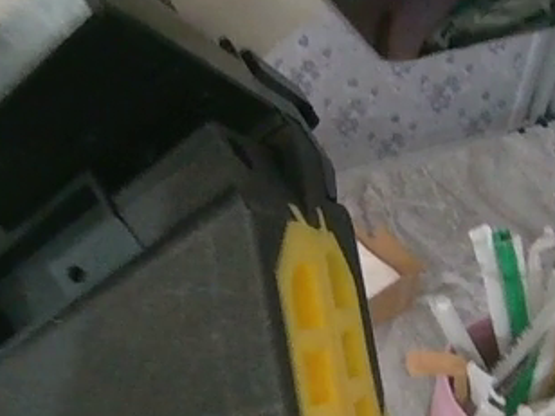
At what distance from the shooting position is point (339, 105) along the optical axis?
808 mm

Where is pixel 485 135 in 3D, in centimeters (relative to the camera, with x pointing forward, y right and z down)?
(85.2, 23.5, -8.1)

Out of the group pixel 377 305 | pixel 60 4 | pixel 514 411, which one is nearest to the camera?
pixel 60 4

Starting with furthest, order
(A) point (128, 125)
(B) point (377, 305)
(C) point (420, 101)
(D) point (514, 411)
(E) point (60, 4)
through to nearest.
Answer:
(C) point (420, 101)
(B) point (377, 305)
(D) point (514, 411)
(A) point (128, 125)
(E) point (60, 4)

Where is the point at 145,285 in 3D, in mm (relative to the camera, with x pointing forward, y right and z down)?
(95, -18, 11)

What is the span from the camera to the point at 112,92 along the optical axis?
0.299ft

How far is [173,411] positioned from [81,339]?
1.7cm

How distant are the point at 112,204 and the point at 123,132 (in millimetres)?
11

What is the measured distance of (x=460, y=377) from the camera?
0.380m

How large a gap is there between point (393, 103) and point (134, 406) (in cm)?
77.0

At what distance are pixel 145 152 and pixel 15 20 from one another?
1.27 inches

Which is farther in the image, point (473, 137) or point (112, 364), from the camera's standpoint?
point (473, 137)

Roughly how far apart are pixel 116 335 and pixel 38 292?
0.076 ft

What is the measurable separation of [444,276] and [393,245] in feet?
0.239

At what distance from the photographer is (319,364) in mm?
105

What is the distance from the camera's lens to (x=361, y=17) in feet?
0.338

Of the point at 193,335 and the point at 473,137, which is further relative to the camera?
the point at 473,137

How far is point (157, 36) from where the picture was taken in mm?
87

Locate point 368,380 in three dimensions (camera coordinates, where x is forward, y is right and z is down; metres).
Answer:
(0.124, 0.015, 0.030)

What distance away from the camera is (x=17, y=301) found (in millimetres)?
114

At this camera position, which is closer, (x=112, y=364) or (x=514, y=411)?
(x=112, y=364)

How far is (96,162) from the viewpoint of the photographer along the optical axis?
0.104m

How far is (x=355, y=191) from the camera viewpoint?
0.779m
